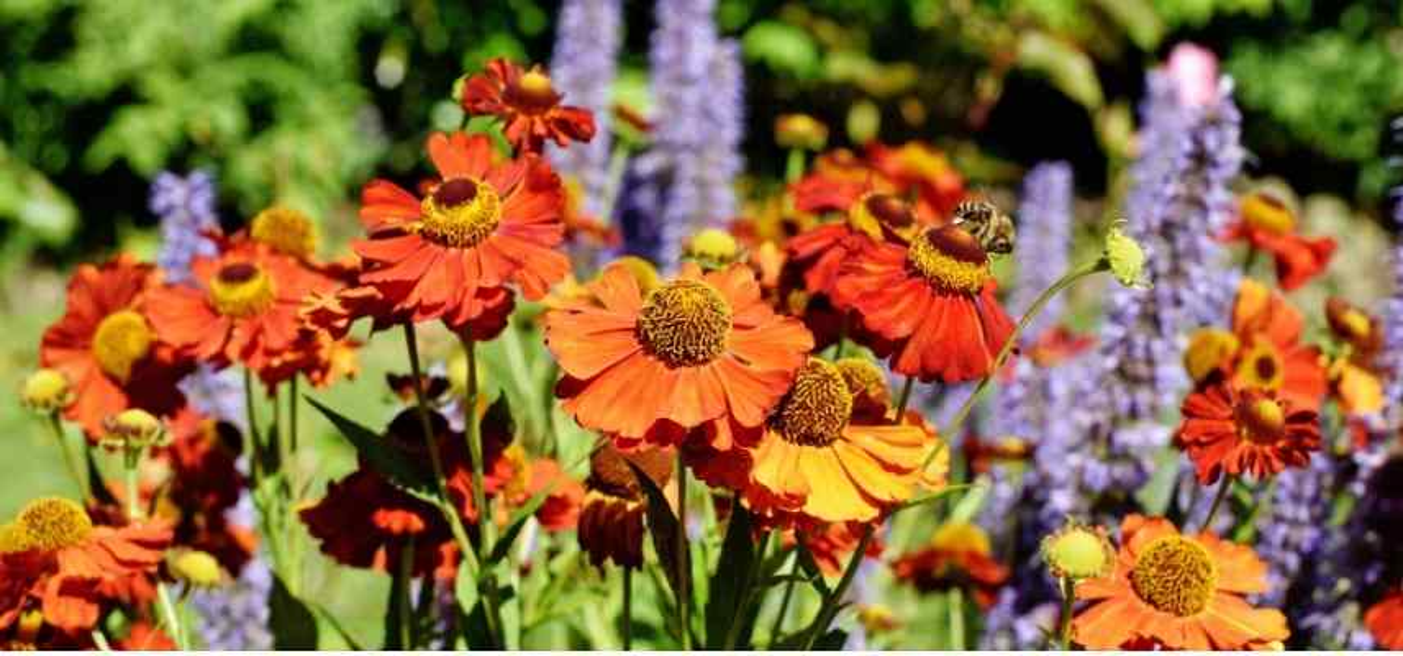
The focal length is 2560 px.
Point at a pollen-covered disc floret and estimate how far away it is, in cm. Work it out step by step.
Location: (684, 323)
Opposite edges: (638, 322), (730, 325)
Span in the image = sqrt((730 - 638)^2 + (325 - 322)^2) = 92 px
True span ≈ 1.8 cm
Distance from the camera = focal length * true span / span in the image = 2560 * 1.8 / 92 = 50.1 cm
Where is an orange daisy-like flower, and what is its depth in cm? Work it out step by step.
Location: (676, 355)
Opposite edges: (554, 355), (807, 351)
Span in the image = sqrt((807 - 554)^2 + (355 - 351)^2) = 253 px
True span ≈ 5.0 cm
Distance from the camera = focal length * true span / span in the image = 2560 * 5.0 / 253 = 50.6 cm
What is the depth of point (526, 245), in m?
0.525
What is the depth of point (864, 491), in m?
0.504
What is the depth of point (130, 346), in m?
0.631
